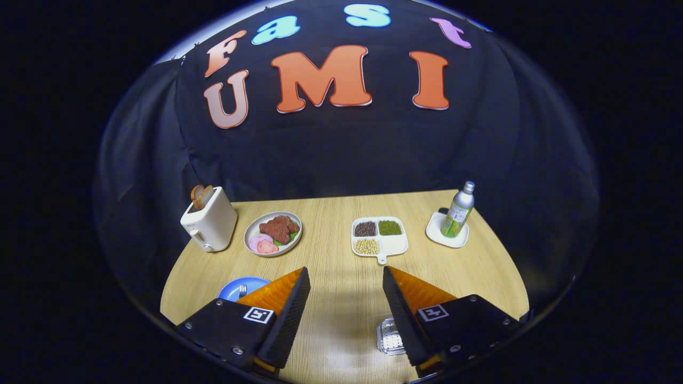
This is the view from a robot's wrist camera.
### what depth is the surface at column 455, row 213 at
about 40.4 cm

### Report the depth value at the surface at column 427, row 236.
about 46.3 cm

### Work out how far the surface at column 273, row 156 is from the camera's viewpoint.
about 73.0 cm

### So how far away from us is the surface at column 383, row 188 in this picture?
about 78.9 cm

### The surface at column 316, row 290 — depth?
about 35.5 cm

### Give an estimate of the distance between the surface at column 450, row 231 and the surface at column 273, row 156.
about 77.3 cm

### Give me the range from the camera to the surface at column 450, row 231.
about 43.4 cm

